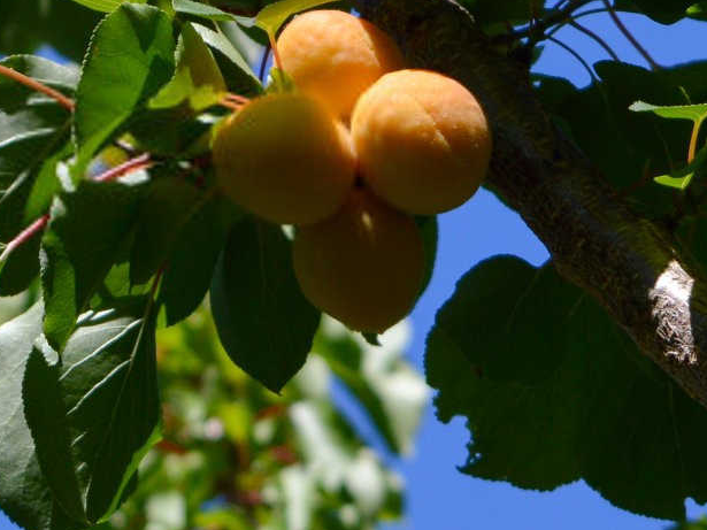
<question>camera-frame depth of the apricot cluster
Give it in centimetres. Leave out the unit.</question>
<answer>63.2</answer>
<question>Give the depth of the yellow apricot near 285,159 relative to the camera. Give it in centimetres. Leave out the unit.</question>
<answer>61.0</answer>
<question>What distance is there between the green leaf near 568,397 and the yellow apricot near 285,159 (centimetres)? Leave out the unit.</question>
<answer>17.5</answer>
